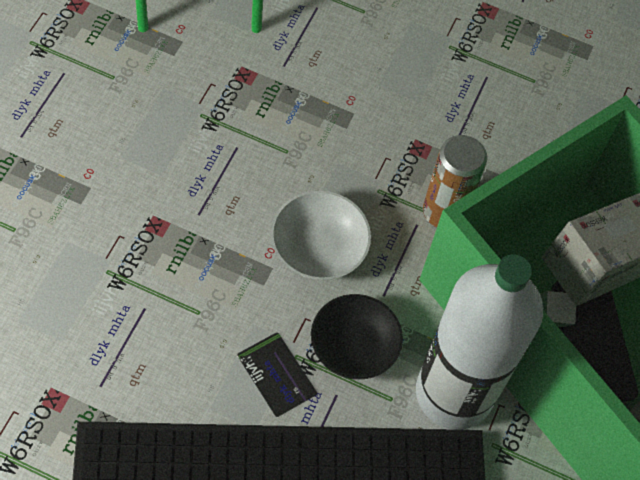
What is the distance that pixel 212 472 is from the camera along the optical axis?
1307 millimetres

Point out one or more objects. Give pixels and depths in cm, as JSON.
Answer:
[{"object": "bottle", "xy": [479, 342], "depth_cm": 116.1}, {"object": "cube", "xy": [559, 308], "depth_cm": 134.6}]

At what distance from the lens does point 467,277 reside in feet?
3.86

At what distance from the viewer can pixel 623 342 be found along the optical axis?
1383 millimetres

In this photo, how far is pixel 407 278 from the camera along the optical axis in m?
1.45

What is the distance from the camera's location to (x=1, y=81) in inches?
60.12

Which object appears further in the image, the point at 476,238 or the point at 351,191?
the point at 351,191

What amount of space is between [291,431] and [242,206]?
0.937ft

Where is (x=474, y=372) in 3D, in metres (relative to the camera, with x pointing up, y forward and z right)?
(-0.129, 1.219, 0.150)

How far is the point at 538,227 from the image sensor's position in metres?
1.49

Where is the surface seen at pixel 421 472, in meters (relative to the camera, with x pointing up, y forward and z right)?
(-0.246, 1.324, 0.107)

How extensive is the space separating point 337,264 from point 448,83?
29.8 cm

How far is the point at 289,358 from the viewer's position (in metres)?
1.39

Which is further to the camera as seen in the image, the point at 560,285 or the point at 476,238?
the point at 560,285

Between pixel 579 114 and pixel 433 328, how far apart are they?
35.6cm

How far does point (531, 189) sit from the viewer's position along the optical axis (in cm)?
139.0

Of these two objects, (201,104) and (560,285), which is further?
(201,104)

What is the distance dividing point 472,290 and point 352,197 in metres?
0.36
